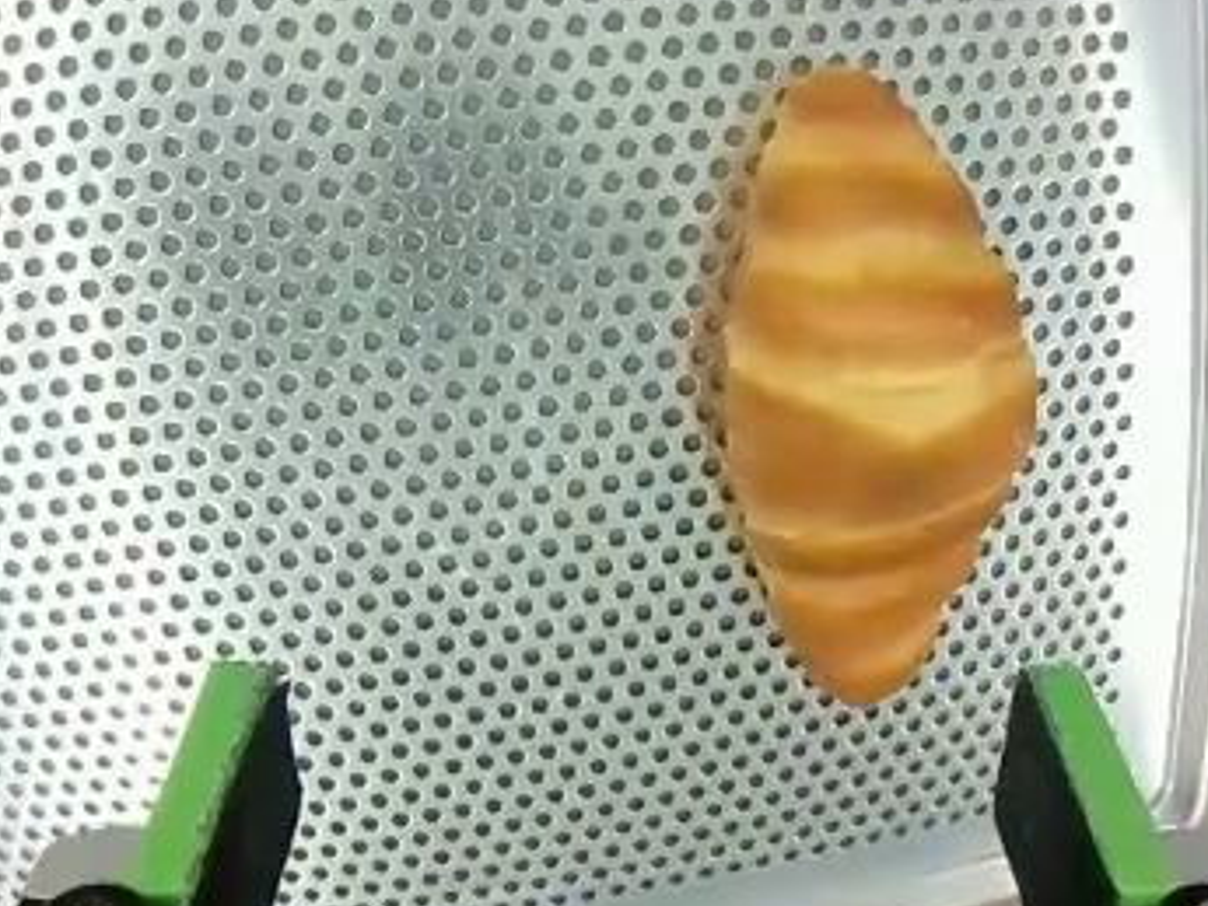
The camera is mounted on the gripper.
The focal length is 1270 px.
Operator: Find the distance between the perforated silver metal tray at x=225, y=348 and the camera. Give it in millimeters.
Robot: 270 millimeters
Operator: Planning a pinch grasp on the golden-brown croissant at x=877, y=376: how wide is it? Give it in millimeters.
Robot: 68 millimeters
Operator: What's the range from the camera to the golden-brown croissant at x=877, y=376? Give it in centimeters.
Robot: 24.6 centimeters
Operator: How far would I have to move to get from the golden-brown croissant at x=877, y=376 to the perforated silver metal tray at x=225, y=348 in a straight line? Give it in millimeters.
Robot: 140 millimeters
